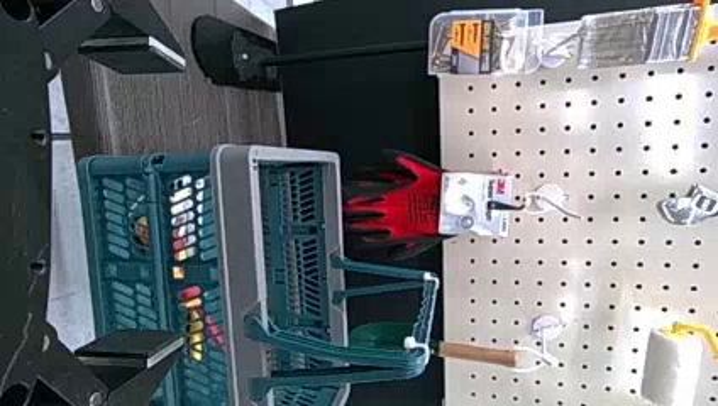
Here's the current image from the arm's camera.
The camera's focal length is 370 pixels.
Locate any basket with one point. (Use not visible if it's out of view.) <229, 279>
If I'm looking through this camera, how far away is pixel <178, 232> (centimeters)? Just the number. 27.4
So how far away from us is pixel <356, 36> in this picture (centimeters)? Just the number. 57.5
